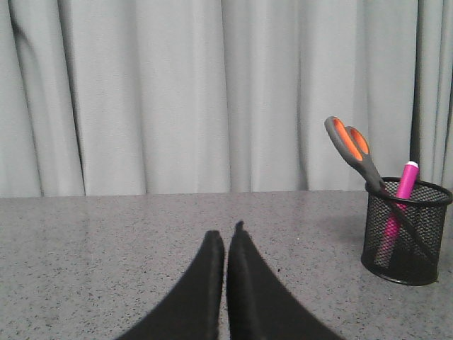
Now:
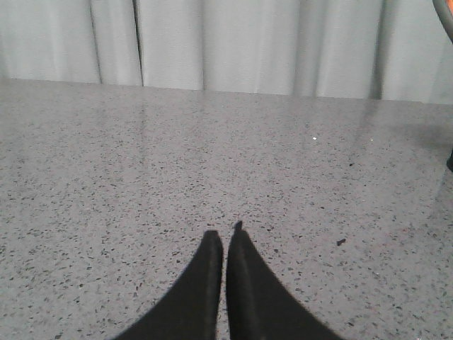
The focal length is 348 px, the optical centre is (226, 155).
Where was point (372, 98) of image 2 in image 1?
[300, 190]
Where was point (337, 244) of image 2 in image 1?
out of view
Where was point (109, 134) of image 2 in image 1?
[47, 260]
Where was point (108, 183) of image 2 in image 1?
[44, 323]
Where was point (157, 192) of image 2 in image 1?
[93, 329]
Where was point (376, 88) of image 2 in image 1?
[303, 181]
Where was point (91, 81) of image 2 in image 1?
[32, 196]
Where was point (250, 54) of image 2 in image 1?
[187, 159]
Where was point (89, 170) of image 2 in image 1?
[25, 309]
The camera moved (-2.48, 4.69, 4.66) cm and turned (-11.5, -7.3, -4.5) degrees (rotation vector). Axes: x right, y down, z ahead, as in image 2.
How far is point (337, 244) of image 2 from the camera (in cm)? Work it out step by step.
Match in image 1: out of view, so can't triangulate
Depth by eye ~ 24.9 cm
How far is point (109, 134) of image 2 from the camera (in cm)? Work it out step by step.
Match in image 1: (47, 260)
Lens distortion: small
Without the rotation = (47, 260) rotated by (11.5, 7.3, 4.5) degrees = (101, 172)
Disparity in y = 172 - 134 = 38 px
Pixels from centre = 172 - 155 = 17 px
Depth = (focal length * move down - pixels from centre * move ahead) / disparity = (348 * 4.69 - 17 * 4.66) / 38 = (1632.12 - 79.22) / 38 = 1552.9 / 38 = 40.9 cm
